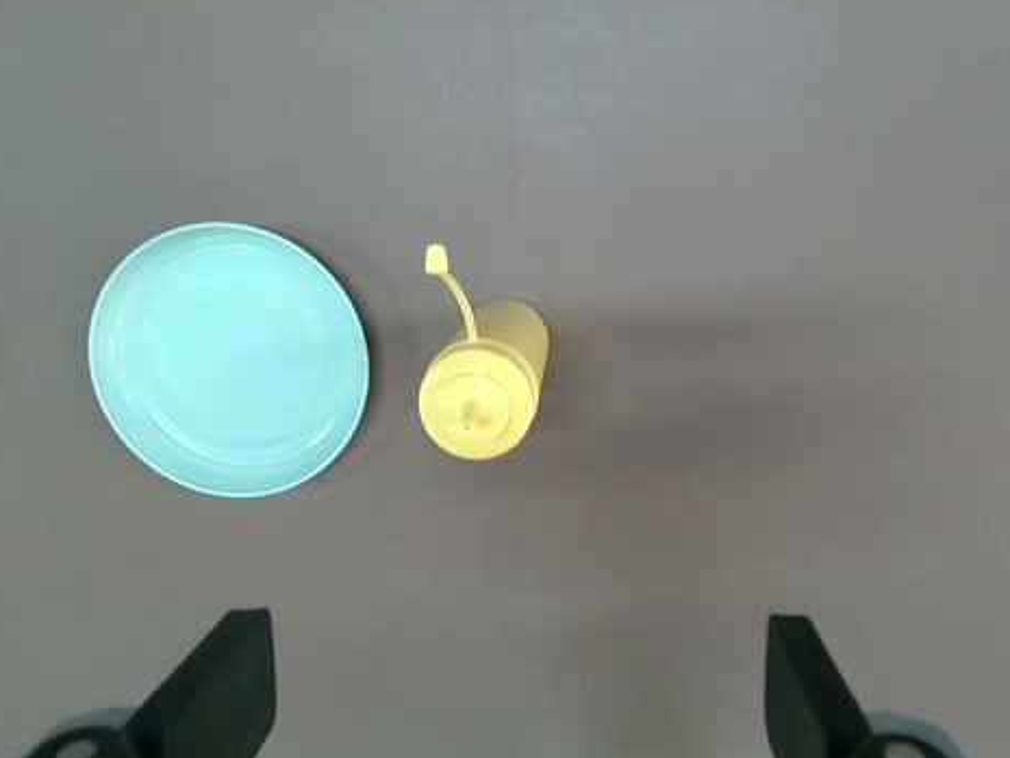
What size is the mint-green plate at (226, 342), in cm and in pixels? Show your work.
Real size ~ 19.7 cm
Edge pixels: (90, 359), (368, 359)
Size in pixels = 368 - 90 = 278 px
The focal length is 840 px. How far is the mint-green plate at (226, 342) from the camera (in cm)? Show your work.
Depth = focal length * real size / size in pixels = 840 * 19.7 / 278 = 59.5 cm
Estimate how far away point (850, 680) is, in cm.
65.6
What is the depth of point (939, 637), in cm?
64.7
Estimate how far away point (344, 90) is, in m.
0.575
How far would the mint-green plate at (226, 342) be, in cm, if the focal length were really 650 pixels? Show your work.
Depth = focal length * real size / size in pixels = 650 * 19.7 / 278 = 46.1 cm
